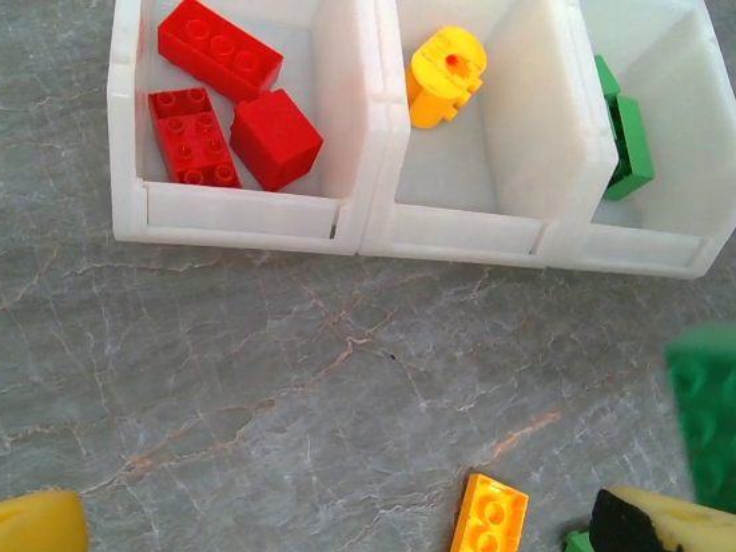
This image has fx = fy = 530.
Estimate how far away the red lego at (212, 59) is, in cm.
29.4
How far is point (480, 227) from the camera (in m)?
0.285
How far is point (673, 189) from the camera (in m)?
0.350
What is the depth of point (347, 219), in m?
0.258
